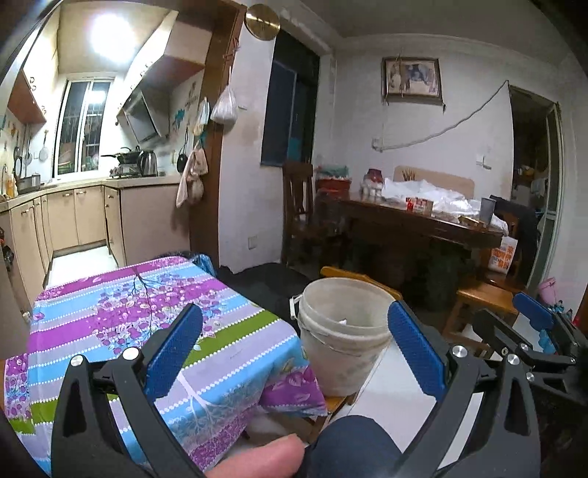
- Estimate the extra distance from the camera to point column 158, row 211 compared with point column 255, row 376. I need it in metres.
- 0.94m.
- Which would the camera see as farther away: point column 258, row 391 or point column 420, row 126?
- Point column 420, row 126.
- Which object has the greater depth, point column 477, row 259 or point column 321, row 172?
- Point column 321, row 172.
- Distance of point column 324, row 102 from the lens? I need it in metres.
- 2.04m.
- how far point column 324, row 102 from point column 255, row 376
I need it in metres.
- 2.45m.
